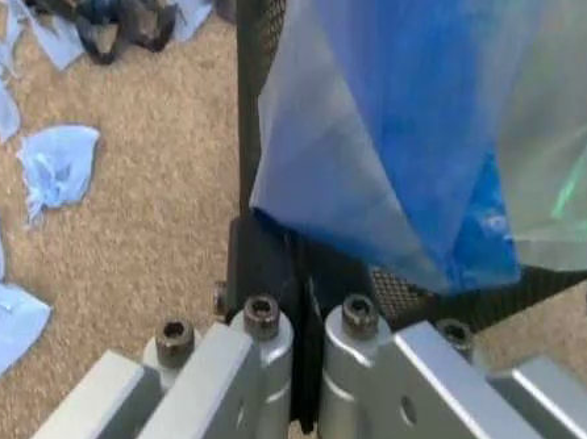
Question: What is the depth value of the point at (57, 254) (inches)?
Answer: approx. 11.6 in

Question: Camera-to-point at (91, 90) range (inches)?
Answer: approx. 13.4 in

Question: What's the camera's distance to the point at (45, 313) (inches)?
Answer: approx. 10.9 in

Question: Estimate depth: the point at (86, 189). Measure in inches.
Answer: approx. 12.3 in

Question: Depth reading at the point at (338, 289) (inches)?
Answer: approx. 4.0 in

